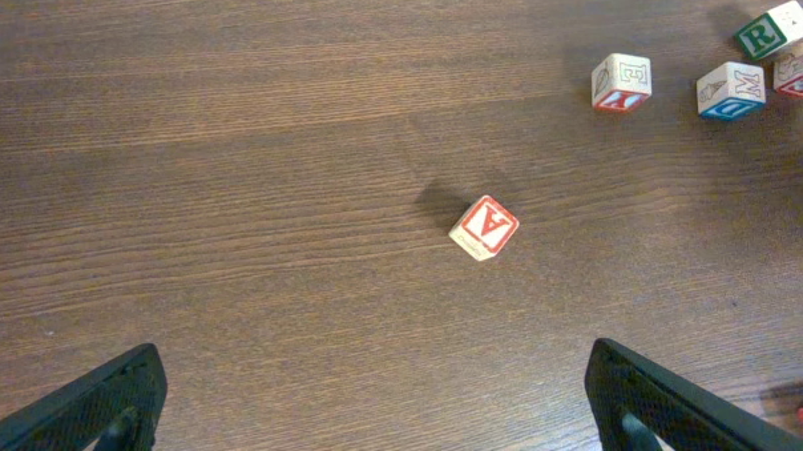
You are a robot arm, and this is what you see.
**Question:** If the robot shifts sideways to the camera's right, does it go toward or away from the blue-marked cube at 730,89?
**Answer:** Toward.

**Question:** Switching this landscape shot to portrait by rotating it 90 degrees to the left, is the blue-marked cube at 730,89 below or above the red-lettered block at 485,226?
**Answer:** Above.

**Question:** Moving your eyes downward from the top of the picture, which do you hit first: the red-lettered block at 485,226 or the blue-marked cube at 730,89?
**Answer:** The blue-marked cube.

**Question:** If you pan a magnifier downward starting at the photo's top edge, which of the blue-marked cube at 730,89 or the red-lettered block at 485,226 does it pass over first?
**Answer:** The blue-marked cube.

